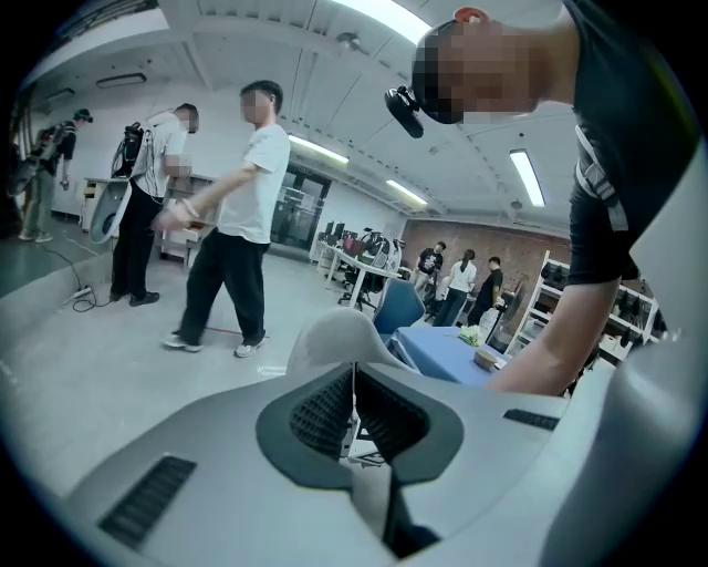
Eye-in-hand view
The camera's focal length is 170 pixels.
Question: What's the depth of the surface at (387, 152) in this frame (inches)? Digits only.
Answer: 116.7

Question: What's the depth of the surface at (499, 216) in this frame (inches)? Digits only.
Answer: 126.9

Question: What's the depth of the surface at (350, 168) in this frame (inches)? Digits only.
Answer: 161.5

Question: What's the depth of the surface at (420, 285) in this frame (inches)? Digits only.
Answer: 164.2

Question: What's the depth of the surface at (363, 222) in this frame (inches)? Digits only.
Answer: 213.6

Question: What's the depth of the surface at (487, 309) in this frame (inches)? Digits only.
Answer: 102.9

